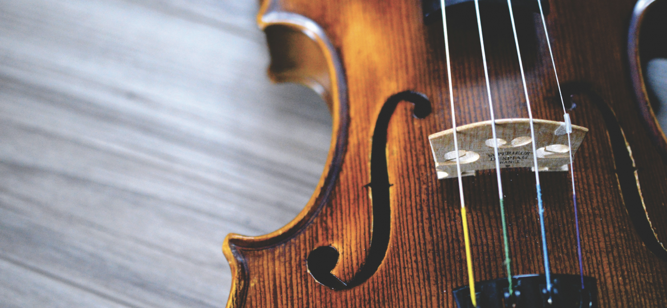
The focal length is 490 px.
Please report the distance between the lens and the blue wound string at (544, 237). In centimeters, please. 13.5 centimeters.
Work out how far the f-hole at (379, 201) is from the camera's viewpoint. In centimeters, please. 15.3 centimeters.
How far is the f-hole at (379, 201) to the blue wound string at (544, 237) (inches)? 1.9 inches.
